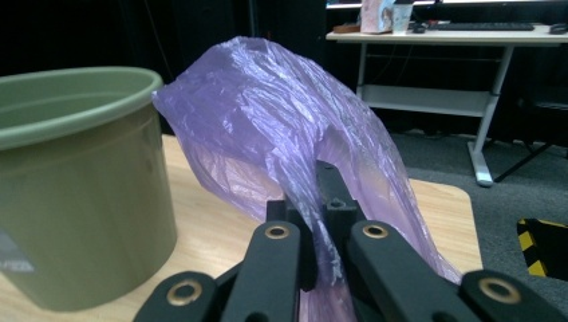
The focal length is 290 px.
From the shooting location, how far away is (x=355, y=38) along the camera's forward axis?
1.385m

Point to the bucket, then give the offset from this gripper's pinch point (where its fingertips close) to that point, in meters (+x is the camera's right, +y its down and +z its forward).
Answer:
[74, 181], offset (-0.170, 0.009, 0.110)

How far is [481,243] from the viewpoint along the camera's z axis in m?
1.192

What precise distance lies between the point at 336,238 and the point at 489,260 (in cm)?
135.6

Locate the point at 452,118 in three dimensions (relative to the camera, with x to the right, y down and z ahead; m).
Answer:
(1.142, -0.286, 1.961)

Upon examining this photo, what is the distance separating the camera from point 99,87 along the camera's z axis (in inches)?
14.07

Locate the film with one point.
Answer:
[281,126]

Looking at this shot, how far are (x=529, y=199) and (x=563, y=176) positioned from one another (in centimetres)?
34.2

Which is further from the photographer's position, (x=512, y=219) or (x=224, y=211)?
(x=512, y=219)

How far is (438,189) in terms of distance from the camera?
446 mm

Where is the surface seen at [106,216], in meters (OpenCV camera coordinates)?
(-0.155, 0.049, 0.253)

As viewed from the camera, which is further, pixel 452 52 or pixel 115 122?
pixel 452 52

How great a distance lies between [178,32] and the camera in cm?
150.2

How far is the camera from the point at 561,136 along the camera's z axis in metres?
1.659

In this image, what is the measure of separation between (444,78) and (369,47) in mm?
503

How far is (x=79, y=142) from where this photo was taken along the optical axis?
8.34 inches

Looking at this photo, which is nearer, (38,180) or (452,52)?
(38,180)

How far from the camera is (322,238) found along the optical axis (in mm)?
80

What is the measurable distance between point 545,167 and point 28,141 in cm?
219.8
